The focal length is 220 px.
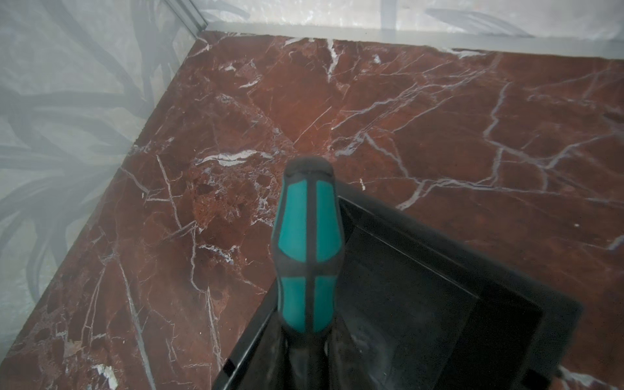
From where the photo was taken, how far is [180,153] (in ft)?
1.077

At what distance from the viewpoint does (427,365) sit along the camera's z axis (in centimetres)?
15.3

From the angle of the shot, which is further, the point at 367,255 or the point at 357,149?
the point at 357,149

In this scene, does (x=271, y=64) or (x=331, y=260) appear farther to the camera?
(x=271, y=64)

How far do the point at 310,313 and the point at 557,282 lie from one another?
0.181 m

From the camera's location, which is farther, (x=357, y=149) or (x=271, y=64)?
(x=271, y=64)

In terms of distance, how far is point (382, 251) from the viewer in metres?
0.186

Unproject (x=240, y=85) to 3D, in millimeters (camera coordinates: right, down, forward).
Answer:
(-95, -152, 323)

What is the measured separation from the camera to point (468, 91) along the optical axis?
20.1 centimetres

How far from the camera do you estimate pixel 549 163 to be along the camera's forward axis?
0.164 metres

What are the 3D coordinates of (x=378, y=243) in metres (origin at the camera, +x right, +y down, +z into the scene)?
(0.063, 0.039, 0.188)

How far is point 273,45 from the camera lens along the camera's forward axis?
0.323 metres

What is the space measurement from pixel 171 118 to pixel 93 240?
21.8 centimetres

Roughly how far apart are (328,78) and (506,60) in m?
0.169

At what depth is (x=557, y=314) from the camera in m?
0.087

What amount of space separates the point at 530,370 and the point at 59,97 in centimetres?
58.3

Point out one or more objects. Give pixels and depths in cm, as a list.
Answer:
- screwdriver (307, 256): 6.8 cm
- bin (472, 274): 10.2 cm

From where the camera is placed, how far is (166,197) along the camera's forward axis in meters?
0.311
